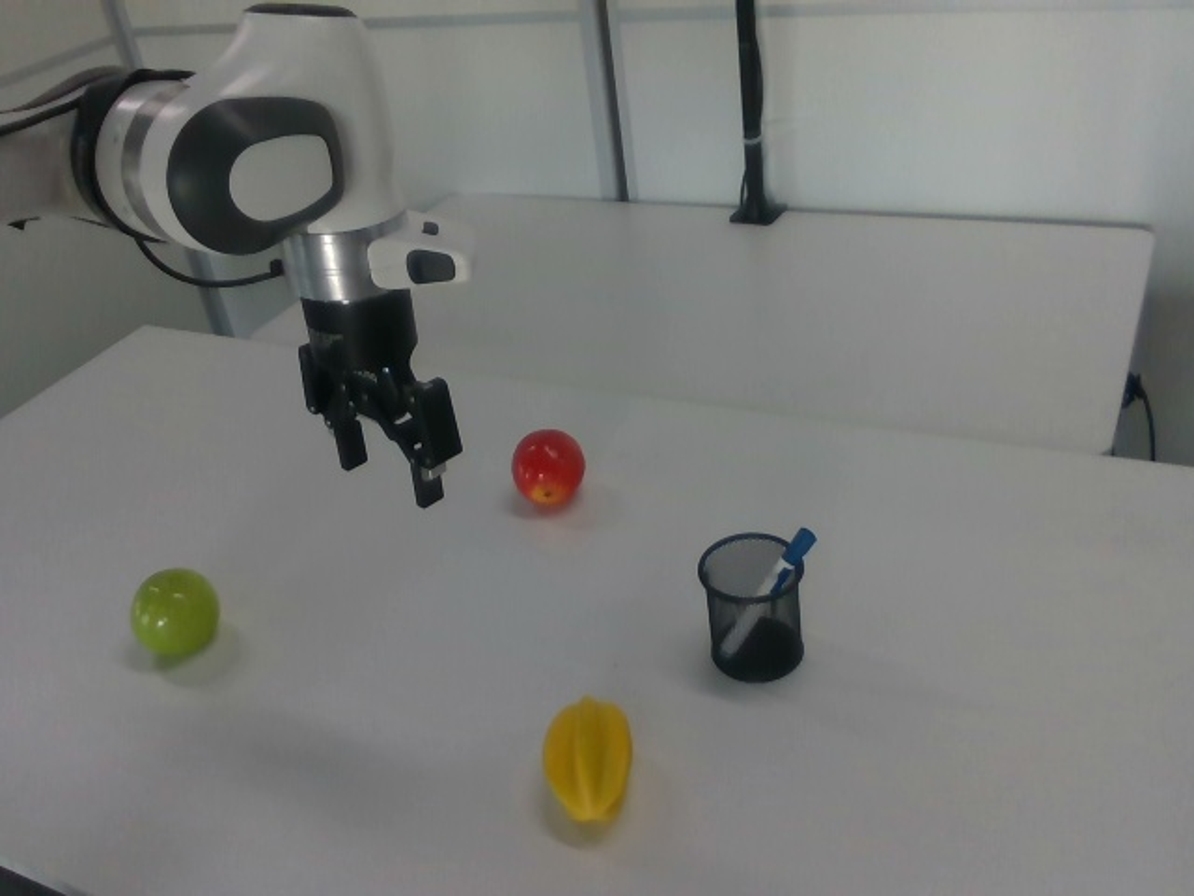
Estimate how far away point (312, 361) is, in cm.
85.5
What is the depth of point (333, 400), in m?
0.847
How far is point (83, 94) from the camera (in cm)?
68.7
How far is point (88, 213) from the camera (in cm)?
70.1
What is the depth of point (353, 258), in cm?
73.8
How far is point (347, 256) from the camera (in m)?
0.737
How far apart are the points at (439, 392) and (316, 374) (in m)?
0.128
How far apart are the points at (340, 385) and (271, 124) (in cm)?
22.6
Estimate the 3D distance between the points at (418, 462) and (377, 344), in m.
0.091
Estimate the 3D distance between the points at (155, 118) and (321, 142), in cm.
9.2
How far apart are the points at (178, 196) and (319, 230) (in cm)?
11.4
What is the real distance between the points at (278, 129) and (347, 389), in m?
0.225
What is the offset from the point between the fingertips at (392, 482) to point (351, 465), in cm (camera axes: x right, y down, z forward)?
-3.6, -1.3, 2.1
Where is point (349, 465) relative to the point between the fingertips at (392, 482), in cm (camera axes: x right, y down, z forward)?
-3.8, -1.3, 2.0
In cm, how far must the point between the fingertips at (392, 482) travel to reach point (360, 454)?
4.5
